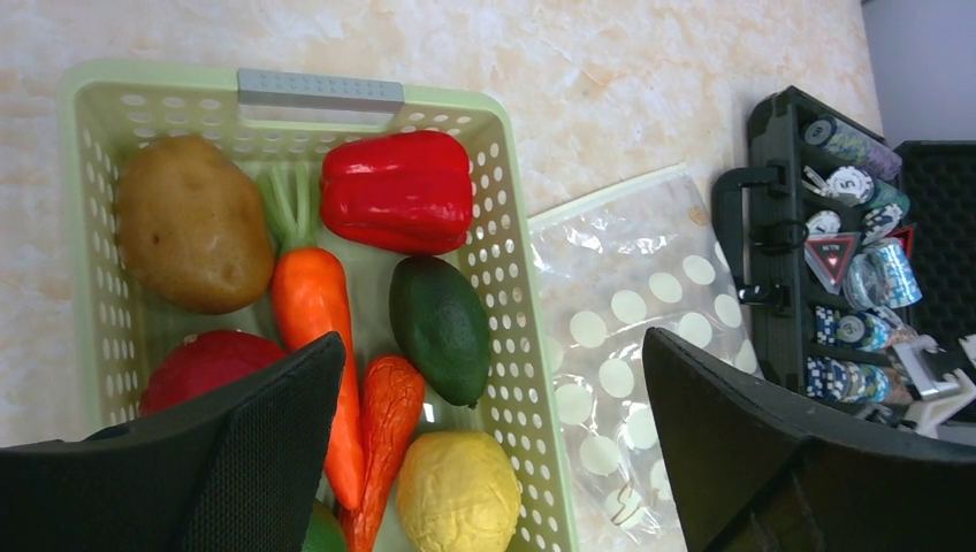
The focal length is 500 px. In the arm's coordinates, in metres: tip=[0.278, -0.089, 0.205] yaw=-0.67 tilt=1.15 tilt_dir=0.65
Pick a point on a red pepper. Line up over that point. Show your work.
Red pepper: pixel (395, 183)
Spot straight below the gripper: (362, 361)
Offset right in the picture ≈ 0.002 m
Offset up in the picture ≈ 0.095 m
Picture right, in the arm's axes = (cos(yaw), sin(yaw)) = (cos(-0.67), sin(-0.67)) = (0.784, -0.621)
Picture up, in the arm's axes = (-sin(yaw), cos(yaw)) = (0.621, 0.784)
Move = offset right × picture right + offset up × picture up = 0.002 × (0.784, -0.621) + 0.095 × (0.621, 0.784) = (0.061, 0.073) m
New position = tip + move = (0.278, -0.089) + (0.061, 0.073) = (0.339, -0.016) m
Length of the move = √(0.061² + 0.073²) = 0.095 m
Lined up before moving (within 0.02 m)? 0.095 ≥ 0.02, so no
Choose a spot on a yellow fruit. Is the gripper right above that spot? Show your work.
Yellow fruit: pixel (458, 483)
Spot straight below the gripper: (362, 361)
Offset right in the picture ≈ 0.045 m
Offset up in the picture ≈ -0.064 m
Picture right, in the arm's axes = (cos(yaw), sin(yaw)) = (cos(-0.67), sin(-0.67)) = (0.784, -0.621)
Picture up, in the arm's axes = (-sin(yaw), cos(yaw)) = (0.621, 0.784)
Move = offset right × picture right + offset up × picture up = 0.045 × (0.784, -0.621) + (-0.064) × (0.621, 0.784) = (-0.004, -0.078) m
New position = tip + move = (0.278, -0.089) + (-0.004, -0.078) = (0.274, -0.167) m
Length of the move = √((-0.004)² + (-0.078)²) = 0.078 m
Lined up (within 0.02 m)? 0.078 ≥ 0.02, so no
